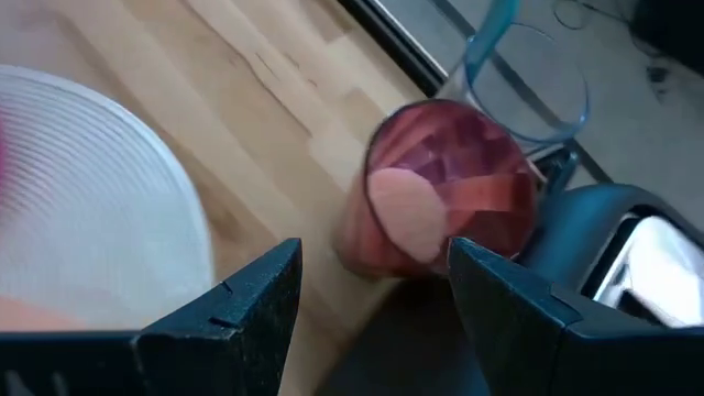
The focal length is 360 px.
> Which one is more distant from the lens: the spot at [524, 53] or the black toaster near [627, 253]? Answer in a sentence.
The spot at [524, 53] is farther.
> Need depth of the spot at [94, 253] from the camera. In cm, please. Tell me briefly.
26.2 cm or so.
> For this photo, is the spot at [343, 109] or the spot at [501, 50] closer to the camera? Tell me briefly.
Closer: the spot at [501, 50]
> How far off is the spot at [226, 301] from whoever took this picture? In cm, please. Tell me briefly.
Close to 6.7 cm.
